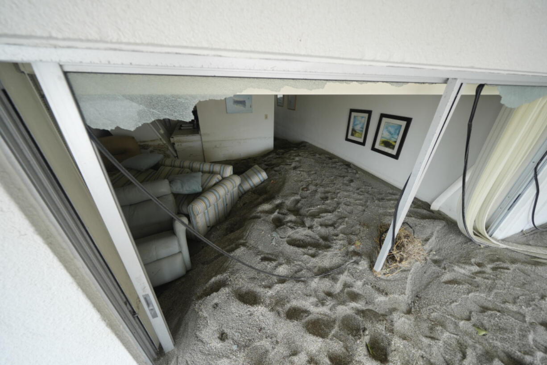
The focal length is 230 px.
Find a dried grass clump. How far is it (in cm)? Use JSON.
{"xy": [399, 250], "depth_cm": 145.8}
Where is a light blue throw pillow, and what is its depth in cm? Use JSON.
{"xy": [142, 161], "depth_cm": 234.5}
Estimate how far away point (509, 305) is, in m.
1.251
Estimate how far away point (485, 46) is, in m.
0.741
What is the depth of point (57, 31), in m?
0.476
